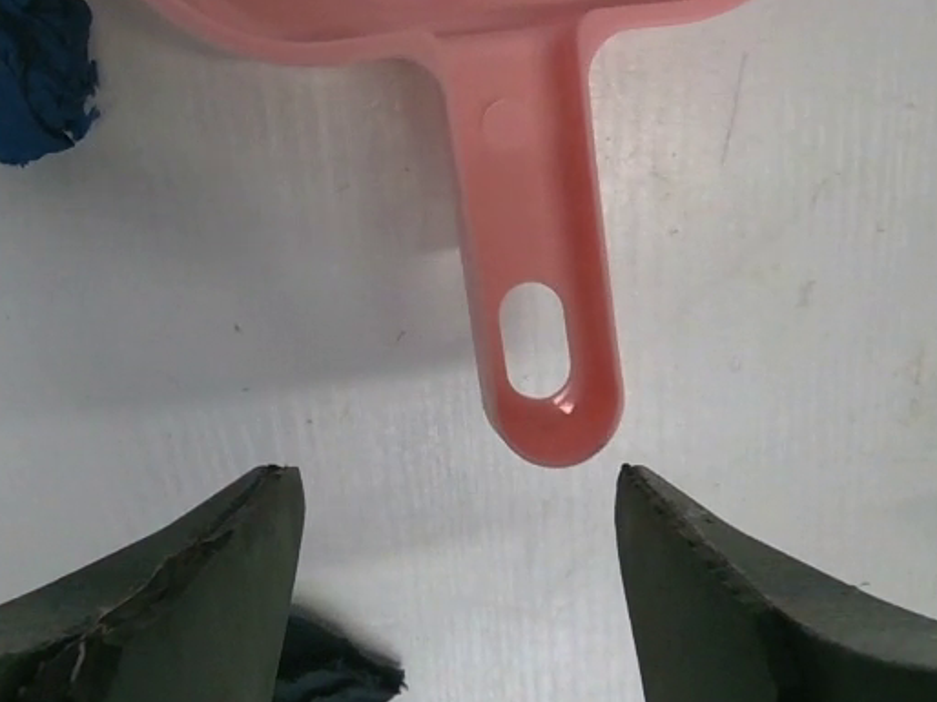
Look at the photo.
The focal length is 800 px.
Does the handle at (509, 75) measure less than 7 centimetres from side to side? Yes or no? yes
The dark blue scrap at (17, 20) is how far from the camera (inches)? 5.8
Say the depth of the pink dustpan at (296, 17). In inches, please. 6.6
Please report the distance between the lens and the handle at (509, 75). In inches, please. 5.9
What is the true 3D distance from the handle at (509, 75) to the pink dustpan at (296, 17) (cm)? 5.2
